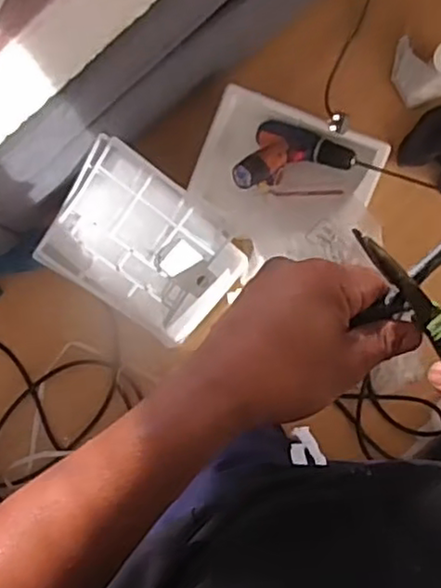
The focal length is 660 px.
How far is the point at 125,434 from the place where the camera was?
0.34m

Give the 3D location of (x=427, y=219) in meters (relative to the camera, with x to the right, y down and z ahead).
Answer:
(0.412, -0.139, 1.356)

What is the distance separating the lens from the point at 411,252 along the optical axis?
138.2 centimetres

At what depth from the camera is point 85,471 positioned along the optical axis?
33.9cm

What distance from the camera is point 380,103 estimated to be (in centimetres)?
138.3

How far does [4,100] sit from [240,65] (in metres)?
0.47

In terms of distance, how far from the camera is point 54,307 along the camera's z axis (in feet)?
4.73

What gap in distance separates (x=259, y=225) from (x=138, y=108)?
0.988ft

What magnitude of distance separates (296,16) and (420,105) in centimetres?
30.2

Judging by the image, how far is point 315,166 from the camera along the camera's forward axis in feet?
4.33

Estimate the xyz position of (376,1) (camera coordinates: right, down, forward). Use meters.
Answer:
(0.297, -0.549, 1.359)

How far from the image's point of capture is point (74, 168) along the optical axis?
1.24m

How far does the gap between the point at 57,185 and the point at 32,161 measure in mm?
117

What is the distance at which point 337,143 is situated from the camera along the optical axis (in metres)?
1.29

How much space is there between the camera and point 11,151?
1079 mm

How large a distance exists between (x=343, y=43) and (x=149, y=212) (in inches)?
19.74

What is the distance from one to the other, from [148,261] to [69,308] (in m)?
0.26

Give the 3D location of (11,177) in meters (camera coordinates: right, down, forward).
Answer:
(-0.358, -0.190, 1.150)
